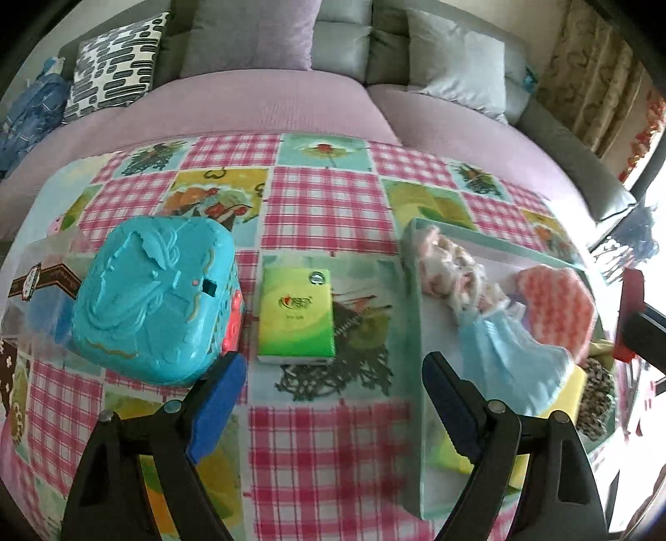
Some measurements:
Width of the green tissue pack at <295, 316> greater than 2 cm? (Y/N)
Y

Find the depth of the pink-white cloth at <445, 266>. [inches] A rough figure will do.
about 7 in

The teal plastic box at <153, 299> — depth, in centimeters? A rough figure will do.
about 8 cm

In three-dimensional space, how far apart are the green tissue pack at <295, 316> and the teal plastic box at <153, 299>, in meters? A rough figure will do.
about 0.09 m

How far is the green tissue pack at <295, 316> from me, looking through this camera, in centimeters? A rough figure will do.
about 16 cm

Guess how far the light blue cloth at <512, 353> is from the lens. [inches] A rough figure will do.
about 5 in

